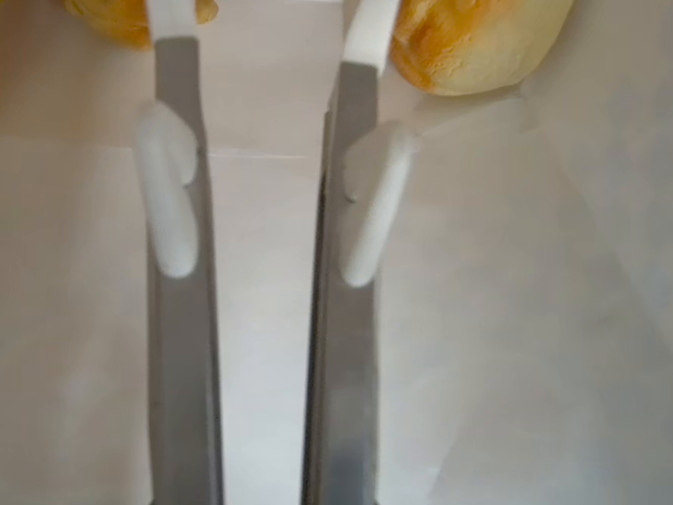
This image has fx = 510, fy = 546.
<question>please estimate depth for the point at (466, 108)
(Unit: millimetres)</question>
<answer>Looks like 252 millimetres.</answer>
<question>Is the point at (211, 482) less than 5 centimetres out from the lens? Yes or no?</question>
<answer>no</answer>
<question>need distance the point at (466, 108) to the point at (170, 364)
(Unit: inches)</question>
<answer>That's roughly 8.4 inches.</answer>
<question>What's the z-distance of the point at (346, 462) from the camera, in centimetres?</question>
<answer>Somewhere near 7.5 centimetres.</answer>
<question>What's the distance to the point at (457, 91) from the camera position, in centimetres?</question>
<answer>Depth: 23.8 centimetres.</answer>
